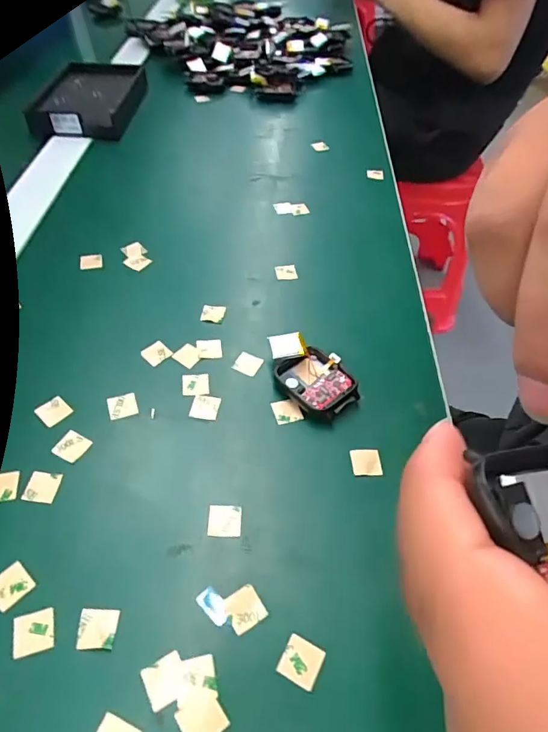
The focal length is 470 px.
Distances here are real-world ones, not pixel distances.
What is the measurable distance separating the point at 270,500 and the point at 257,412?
54mm

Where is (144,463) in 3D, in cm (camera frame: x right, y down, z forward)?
(-6.8, 5.1, 24.4)

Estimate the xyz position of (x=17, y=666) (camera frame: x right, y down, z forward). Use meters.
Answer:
(-0.102, 0.119, 0.186)

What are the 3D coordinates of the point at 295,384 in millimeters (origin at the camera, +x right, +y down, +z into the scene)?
(12, 11, 271)

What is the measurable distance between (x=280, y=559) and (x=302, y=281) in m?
0.202

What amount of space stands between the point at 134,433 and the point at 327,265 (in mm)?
194

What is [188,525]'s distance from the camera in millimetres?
225

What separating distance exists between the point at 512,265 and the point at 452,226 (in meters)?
1.144

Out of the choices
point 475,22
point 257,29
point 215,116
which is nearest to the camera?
point 215,116

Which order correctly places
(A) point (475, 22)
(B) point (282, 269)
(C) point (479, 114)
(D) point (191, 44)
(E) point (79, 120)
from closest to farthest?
(B) point (282, 269) → (E) point (79, 120) → (D) point (191, 44) → (A) point (475, 22) → (C) point (479, 114)

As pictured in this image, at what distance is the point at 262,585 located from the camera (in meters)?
0.209

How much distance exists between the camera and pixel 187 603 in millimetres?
203

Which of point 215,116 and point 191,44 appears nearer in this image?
point 215,116

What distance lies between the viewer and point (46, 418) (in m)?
0.258

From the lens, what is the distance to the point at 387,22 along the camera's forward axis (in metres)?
0.925

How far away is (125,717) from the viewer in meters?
0.177

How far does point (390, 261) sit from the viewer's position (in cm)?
36.9

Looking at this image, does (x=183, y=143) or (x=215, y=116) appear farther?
(x=215, y=116)

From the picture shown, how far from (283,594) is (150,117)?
1.599 ft

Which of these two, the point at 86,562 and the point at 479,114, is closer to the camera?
the point at 86,562

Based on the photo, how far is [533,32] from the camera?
2.483ft

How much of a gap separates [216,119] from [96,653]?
0.499 metres

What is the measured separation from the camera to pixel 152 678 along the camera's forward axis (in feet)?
0.608
